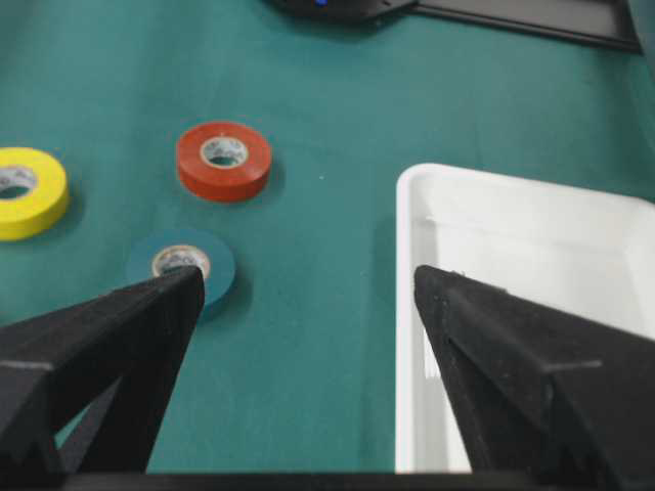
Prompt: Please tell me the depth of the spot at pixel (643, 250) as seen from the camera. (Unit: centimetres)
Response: Roughly 51.0 centimetres.

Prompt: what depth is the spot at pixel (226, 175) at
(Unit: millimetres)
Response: Roughly 487 millimetres.

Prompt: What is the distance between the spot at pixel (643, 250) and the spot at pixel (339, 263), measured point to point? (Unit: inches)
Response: Roughly 9.4 inches.

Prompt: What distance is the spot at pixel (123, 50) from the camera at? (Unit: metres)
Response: Roughly 0.592 metres.

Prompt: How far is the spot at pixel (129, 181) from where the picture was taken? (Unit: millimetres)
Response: Roughly 492 millimetres.

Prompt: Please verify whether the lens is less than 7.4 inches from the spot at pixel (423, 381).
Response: Nope.

